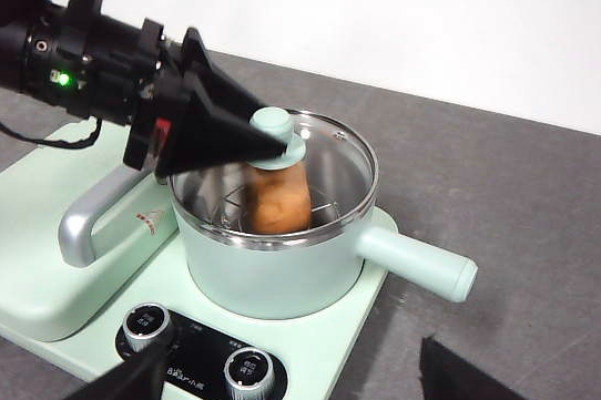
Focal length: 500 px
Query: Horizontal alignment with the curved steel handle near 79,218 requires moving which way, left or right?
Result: Left.
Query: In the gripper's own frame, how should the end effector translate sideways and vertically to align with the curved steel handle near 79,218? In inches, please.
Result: Left by 6.1 inches and down by 1.9 inches.
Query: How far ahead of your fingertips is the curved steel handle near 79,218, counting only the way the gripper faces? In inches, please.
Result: 9.5 inches.
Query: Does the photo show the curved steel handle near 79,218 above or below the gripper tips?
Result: Above.
